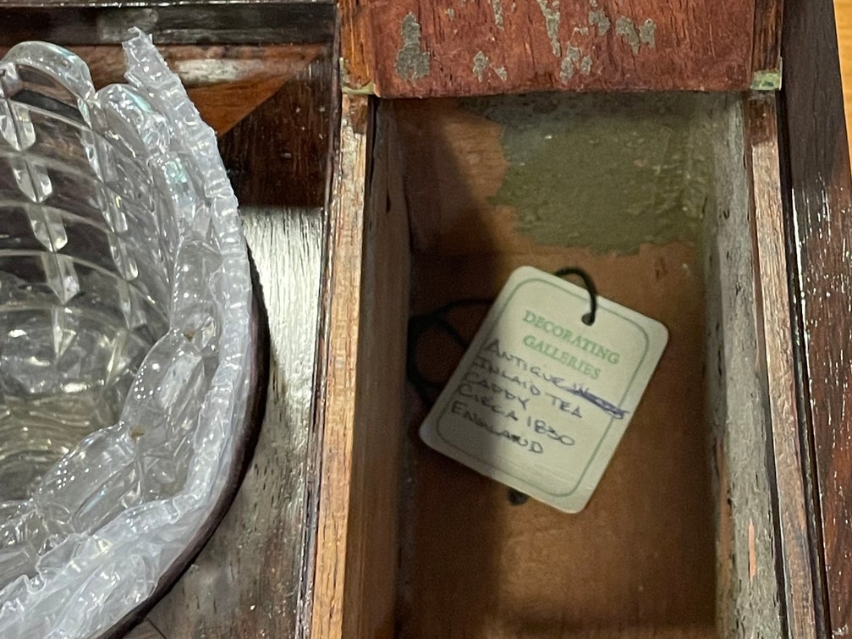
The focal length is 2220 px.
Q1. Edge to edge, how wide is the paper hang tag (centimeters)?
A1. 4.2

Q2. At what distance from the camera does the wooden compartment interior appear (centimeters)?
A2. 52.2

